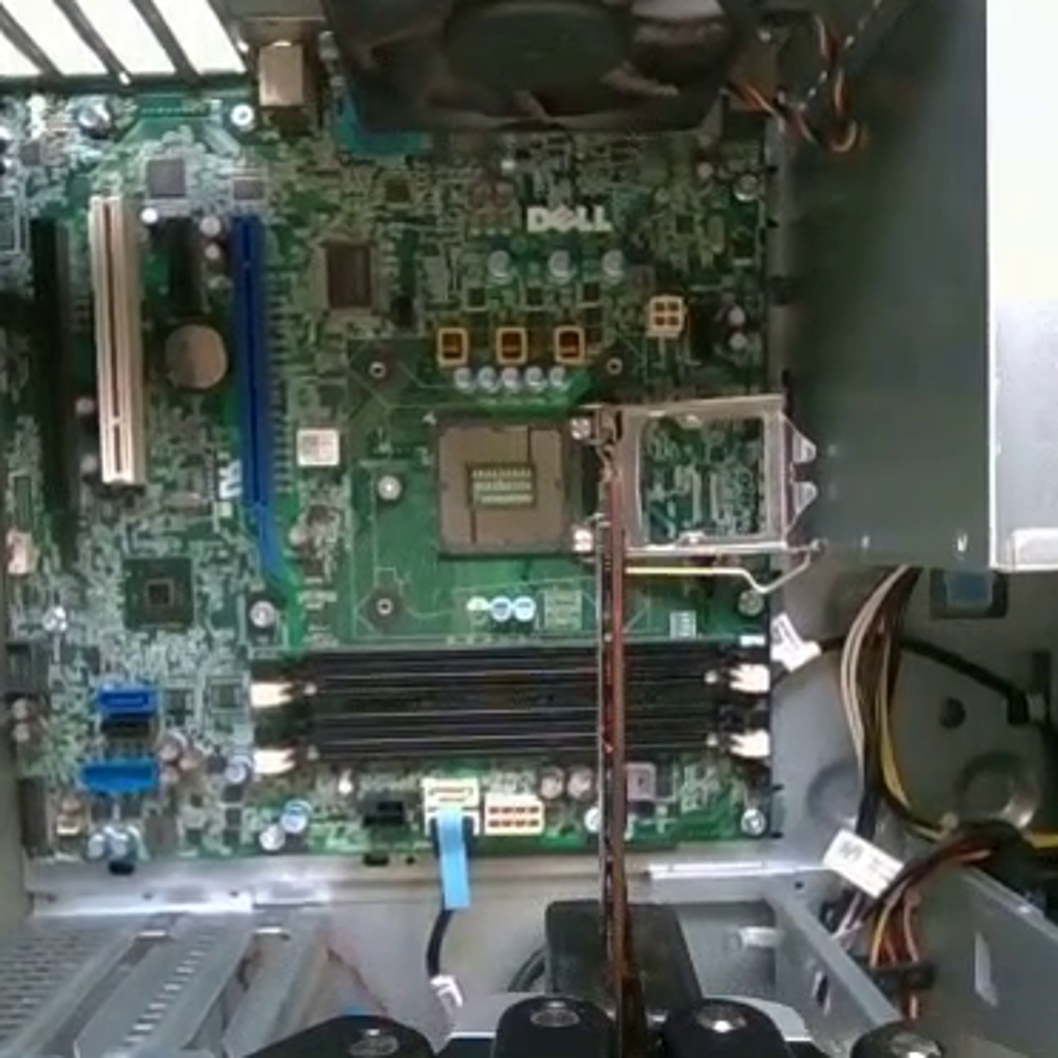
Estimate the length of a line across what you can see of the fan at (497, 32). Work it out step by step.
Actual size: about 9.1 cm
Edge pixels: (335, 32), (748, 32)
Size in pixels = 748 - 335 = 413 px
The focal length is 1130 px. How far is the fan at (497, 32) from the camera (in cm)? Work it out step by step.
Distance from the camera = focal length * actual size / size in pixels = 1130 * 9.1 / 413 = 24.9 cm
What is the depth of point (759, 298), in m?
0.360
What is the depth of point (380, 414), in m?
0.360
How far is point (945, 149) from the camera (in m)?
0.239
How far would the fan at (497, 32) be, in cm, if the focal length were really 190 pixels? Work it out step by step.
Distance from the camera = focal length * actual size / size in pixels = 190 * 9.1 / 413 = 4.2 cm
